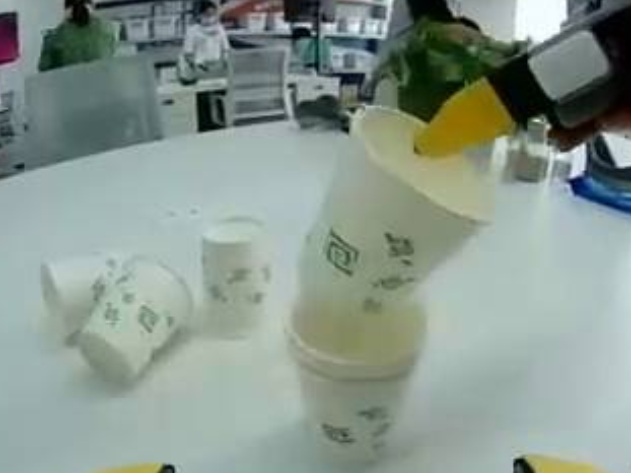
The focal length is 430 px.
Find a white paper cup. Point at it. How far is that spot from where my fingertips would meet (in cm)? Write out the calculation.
Where the fingertips would meet: at (336, 433), depth ~ 12.4 cm
White paper cup: at (358, 358), depth ~ 19.8 cm
Forward = object depth - fingertip depth = 19.8 - 12.4 = 7.4 cm
Right of the fingertips ~ 0.9 cm
Down from the fingertips ~ -0.8 cm
Distance = sqrt(forward**2 + right**2 + down**2) = sqrt(7.4**2 + 0.9**2 + (-0.8)**2) = 7.5 cm
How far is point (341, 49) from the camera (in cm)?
476.5
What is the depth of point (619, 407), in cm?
27.9
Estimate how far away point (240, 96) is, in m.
2.724
